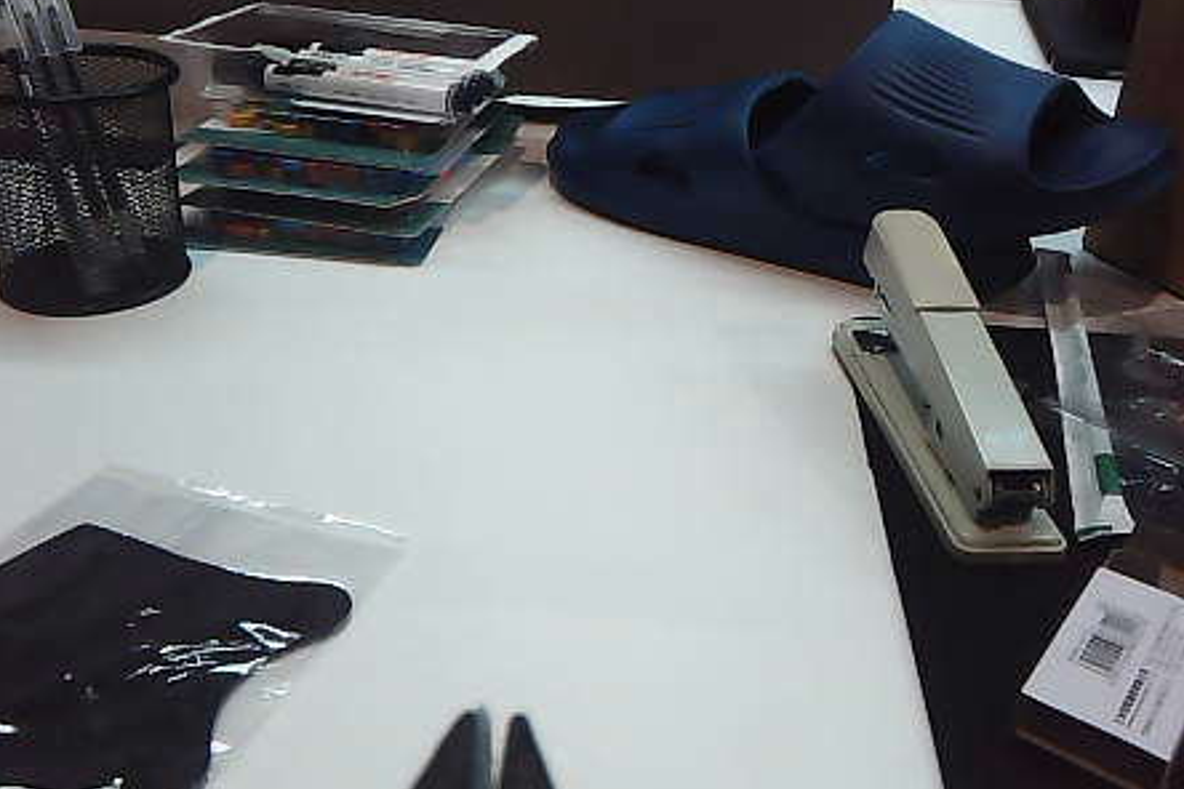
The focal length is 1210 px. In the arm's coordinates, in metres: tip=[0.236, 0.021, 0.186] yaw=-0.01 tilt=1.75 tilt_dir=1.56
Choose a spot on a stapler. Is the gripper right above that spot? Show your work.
Stapler: at (950, 387)
Spot straight below the gripper: below the image
Error right in the image ≈ 0.125 m
Error up in the image ≈ 0.296 m
Image right, in the arm's axes = (cos(yaw), sin(yaw)) = (cos(-0.01), sin(-0.01)) = (1.000, -0.010)
Image up, in the arm's axes = (-sin(yaw), cos(yaw)) = (0.010, 1.000)
Move = error right * image right + error up * image up = 0.125 * (1.000, -0.010) + 0.296 * (0.010, 1.000) = (0.128, 0.295) m
Target = tip + move = (0.236, 0.021) + (0.128, 0.295) = (0.364, 0.316) m
Length of the move = sqrt(0.128^2 + 0.295^2) = 0.322 m
Lined up (within 0.02 m)? 0.322 >= 0.02, so no
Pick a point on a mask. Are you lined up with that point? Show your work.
Mask: at (86, 707)
Spot straight below the gripper: below the image
Error right in the image ≈ -0.126 m
Error up in the image ≈ 0.181 m
Image right, in the arm's axes = (cos(yaw), sin(yaw)) = (cos(-0.01), sin(-0.01)) = (1.000, -0.010)
Image up, in the arm's axes = (-sin(yaw), cos(yaw)) = (0.010, 1.000)
Move = error right * image right + error up * image up = -0.126 * (1.000, -0.010) + 0.181 * (0.010, 1.000) = (-0.124, 0.182) m
Target = tip + move = (0.236, 0.021) + (-0.124, 0.182) = (0.112, 0.203) m
Length of the move = sqrt((-0.124)^2 + 0.182^2) = 0.220 m
Lined up (within 0.02 m)? 0.220 >= 0.02, so no
